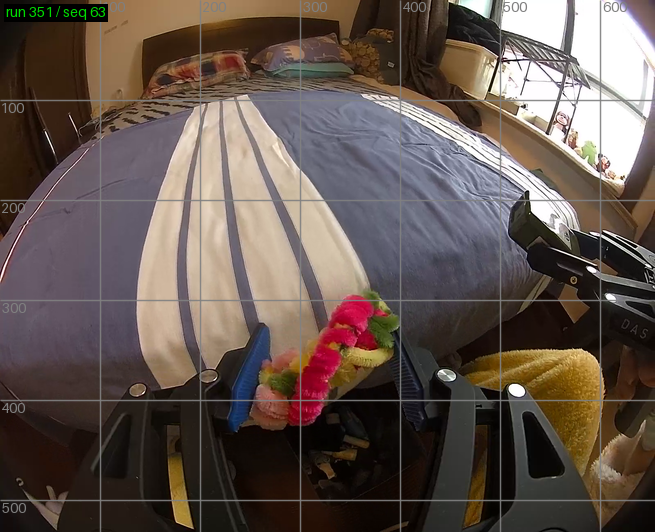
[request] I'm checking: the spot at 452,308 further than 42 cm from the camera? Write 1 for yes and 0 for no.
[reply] 0
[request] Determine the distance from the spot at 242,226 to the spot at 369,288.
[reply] ~13.3 cm
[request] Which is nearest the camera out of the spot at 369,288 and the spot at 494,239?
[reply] The spot at 369,288
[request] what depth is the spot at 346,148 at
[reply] ~37.8 cm
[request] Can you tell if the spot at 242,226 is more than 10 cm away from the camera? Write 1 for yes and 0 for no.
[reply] 1
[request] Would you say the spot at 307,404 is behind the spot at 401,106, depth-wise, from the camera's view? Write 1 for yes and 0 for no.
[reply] 0
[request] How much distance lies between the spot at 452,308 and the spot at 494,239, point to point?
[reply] ~11.7 cm
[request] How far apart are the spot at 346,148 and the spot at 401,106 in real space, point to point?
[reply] ~64.5 cm
